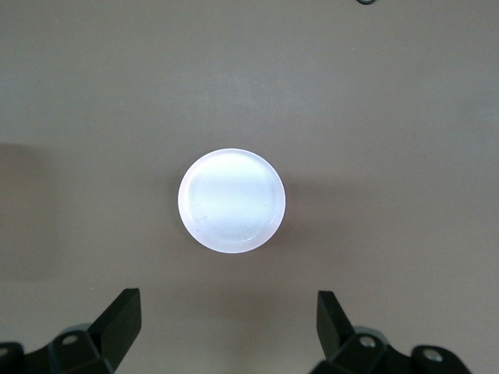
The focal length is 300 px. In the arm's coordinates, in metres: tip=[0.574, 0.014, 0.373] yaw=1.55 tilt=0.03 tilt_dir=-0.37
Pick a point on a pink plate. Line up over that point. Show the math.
Pink plate: at (231, 199)
Spot straight below the gripper: (245, 191)
Gap right in the picture ≈ -0.025 m
Gap up in the picture ≈ -0.015 m
Picture right, in the arm's axes = (cos(yaw), sin(yaw)) = (cos(1.55), sin(1.55)) = (0.021, 1.000)
Picture up, in the arm's axes = (-sin(yaw), cos(yaw)) = (-1.000, 0.021)
Move = gap right × picture right + gap up × picture up = -0.025 × (0.021, 1.000) + (-0.015) × (-1.000, 0.021) = (0.014, -0.025) m
Target = tip + move = (0.574, 0.014) + (0.014, -0.025) = (0.588, -0.011) m
Length of the move = √(0.014² + (-0.025)²) = 0.029 m
Lined up before moving (within 0.02 m)? 0.029 ≥ 0.02, so no
